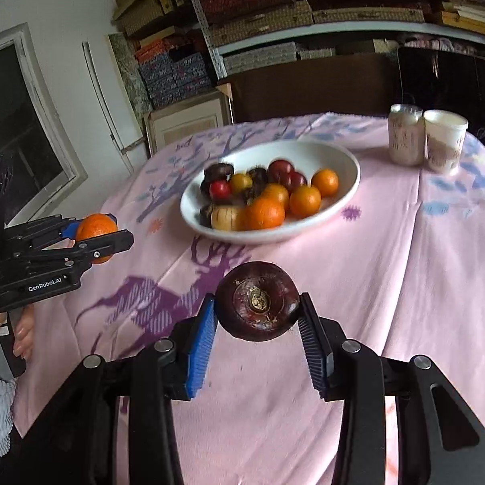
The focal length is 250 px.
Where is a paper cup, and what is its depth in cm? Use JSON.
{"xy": [447, 127], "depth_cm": 23.8}
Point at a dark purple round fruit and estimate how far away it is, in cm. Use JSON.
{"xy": [257, 297], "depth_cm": 11.2}
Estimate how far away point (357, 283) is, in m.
0.21
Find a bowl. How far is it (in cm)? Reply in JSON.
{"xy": [308, 156], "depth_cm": 39.5}
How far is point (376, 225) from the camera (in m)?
0.26
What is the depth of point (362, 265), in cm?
22.7
